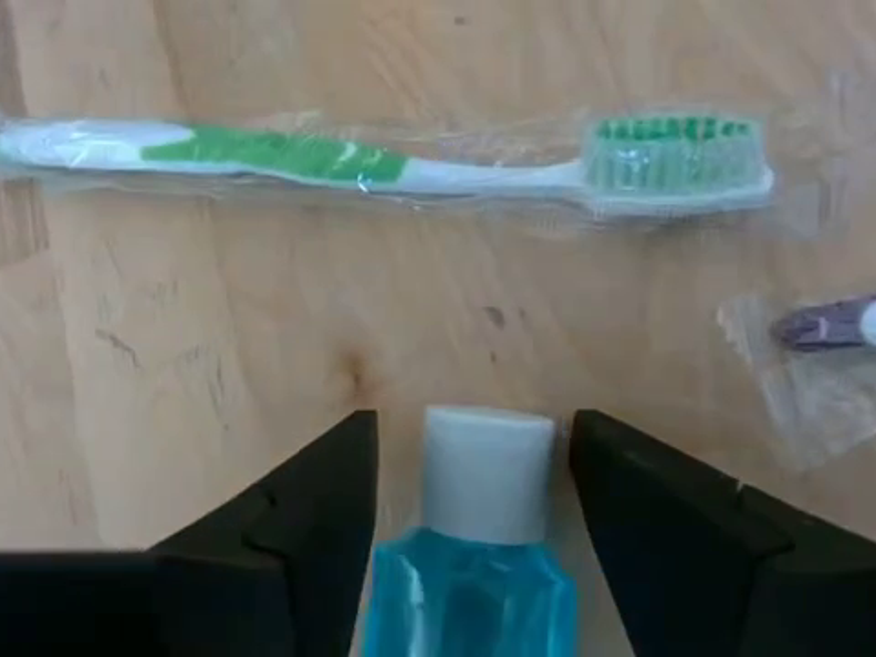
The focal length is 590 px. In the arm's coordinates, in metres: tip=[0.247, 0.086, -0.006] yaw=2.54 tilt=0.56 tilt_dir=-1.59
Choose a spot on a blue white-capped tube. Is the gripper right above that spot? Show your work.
Blue white-capped tube: pixel (475, 530)
Spot straight below the gripper: (476, 433)
Error right in the picture: about 0.004 m
Error up in the picture: about -0.014 m
Picture right, in the arm's axes = (cos(yaw), sin(yaw)) = (cos(2.54), sin(2.54)) = (-0.824, 0.566)
Picture up, in the arm's axes = (-sin(yaw), cos(yaw)) = (-0.566, -0.824)
Move = error right * picture right + error up * picture up = 0.004 * (-0.824, 0.566) + (-0.014) * (-0.566, -0.824) = (0.005, 0.014) m
Goal = tip + move = (0.247, 0.086) + (0.005, 0.014) = (0.252, 0.100) m
Length of the move = sqrt(0.005^2 + 0.014^2) = 0.015 m
Lined up (within 0.02 m)? 0.015 < 0.02, so yes
